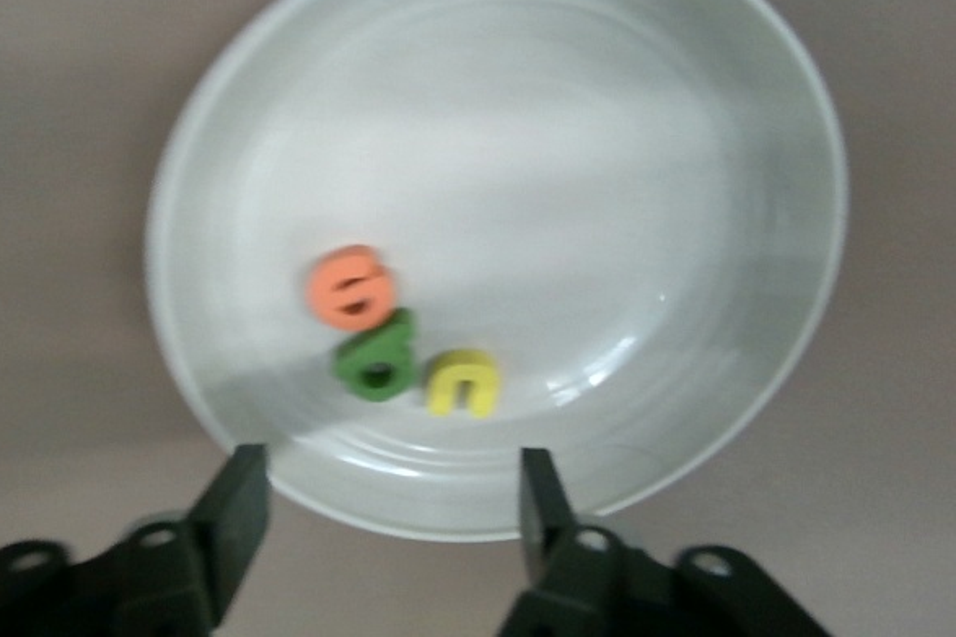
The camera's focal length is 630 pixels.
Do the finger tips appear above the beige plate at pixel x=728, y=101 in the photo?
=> no
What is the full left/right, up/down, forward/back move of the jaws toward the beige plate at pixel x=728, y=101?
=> right by 9.5 cm, up by 9.9 cm and forward by 2.8 cm
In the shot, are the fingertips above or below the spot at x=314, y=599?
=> above
